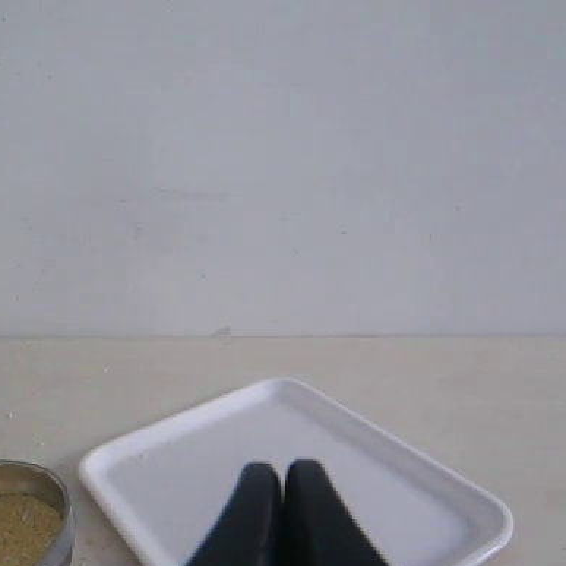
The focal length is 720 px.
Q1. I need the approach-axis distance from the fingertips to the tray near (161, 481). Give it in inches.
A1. About 13 inches

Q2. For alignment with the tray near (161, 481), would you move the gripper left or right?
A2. Left

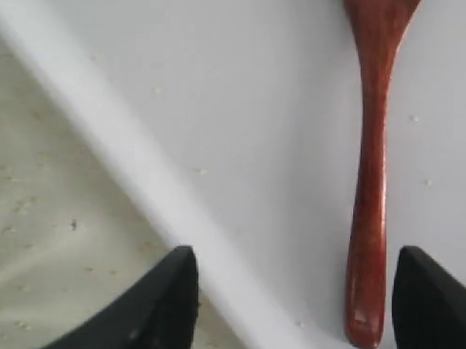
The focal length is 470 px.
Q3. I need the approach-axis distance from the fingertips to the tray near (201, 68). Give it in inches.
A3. About 3 inches

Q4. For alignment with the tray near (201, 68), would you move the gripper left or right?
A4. Left

